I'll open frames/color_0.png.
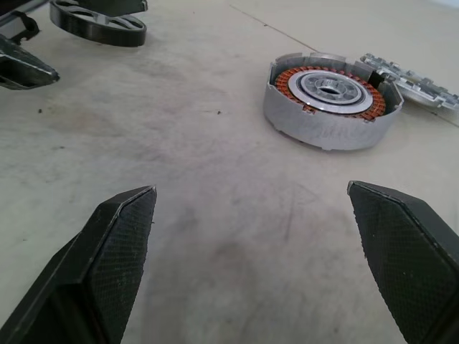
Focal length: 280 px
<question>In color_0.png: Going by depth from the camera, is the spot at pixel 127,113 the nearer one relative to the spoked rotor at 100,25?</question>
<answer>yes</answer>
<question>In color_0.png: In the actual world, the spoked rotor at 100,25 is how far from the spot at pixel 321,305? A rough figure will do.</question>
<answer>approximately 258 millimeters</answer>
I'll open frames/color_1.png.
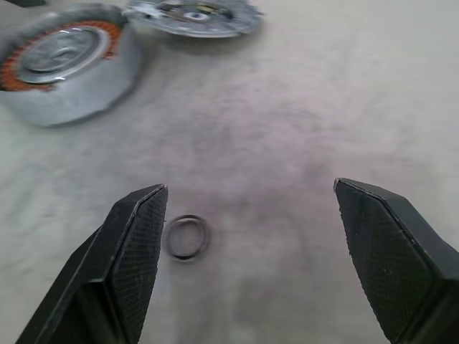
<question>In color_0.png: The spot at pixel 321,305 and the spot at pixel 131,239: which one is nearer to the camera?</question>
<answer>the spot at pixel 131,239</answer>
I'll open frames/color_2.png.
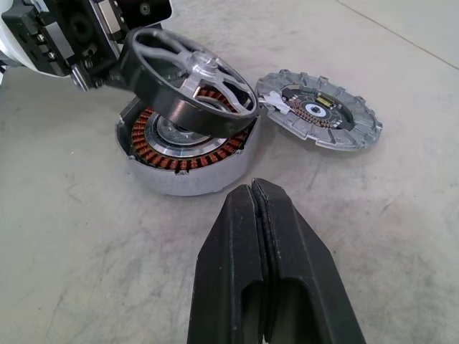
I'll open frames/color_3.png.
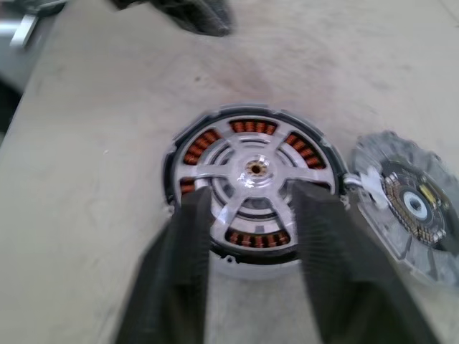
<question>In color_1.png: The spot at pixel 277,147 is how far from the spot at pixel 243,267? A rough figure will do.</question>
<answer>approximately 59 millimeters</answer>
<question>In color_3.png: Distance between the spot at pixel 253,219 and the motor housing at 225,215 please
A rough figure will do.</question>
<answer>approximately 12 millimeters</answer>
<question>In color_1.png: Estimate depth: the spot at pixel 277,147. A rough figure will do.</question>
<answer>approximately 136 millimeters</answer>
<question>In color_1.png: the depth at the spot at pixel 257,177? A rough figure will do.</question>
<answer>approximately 127 millimeters</answer>
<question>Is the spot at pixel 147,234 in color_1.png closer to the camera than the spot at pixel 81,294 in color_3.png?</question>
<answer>yes</answer>
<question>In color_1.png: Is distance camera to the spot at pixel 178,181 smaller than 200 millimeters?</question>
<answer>yes</answer>
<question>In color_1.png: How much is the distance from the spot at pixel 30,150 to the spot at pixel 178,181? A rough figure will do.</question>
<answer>approximately 94 millimeters</answer>
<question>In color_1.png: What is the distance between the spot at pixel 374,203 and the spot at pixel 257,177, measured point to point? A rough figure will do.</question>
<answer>approximately 58 millimeters</answer>
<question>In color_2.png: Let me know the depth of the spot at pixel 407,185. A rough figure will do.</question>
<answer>approximately 162 millimeters</answer>
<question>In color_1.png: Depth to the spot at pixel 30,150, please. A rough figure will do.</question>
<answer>approximately 158 millimeters</answer>
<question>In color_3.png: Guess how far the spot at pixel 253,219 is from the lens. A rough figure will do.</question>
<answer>approximately 121 millimeters</answer>
